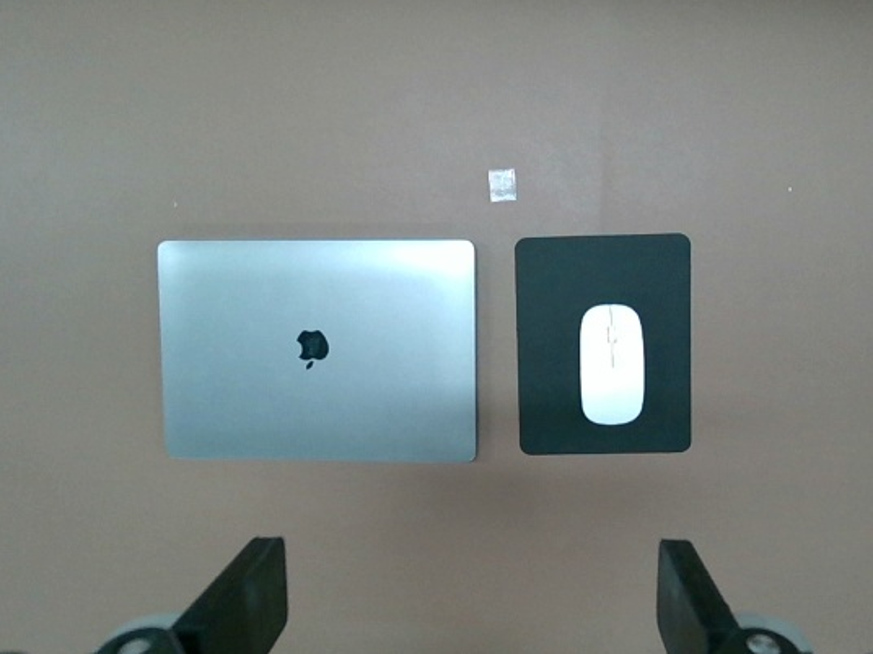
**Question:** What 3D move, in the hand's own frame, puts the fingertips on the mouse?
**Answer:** Right by 10.2 cm / up by 1.5 cm / forward by 43.3 cm

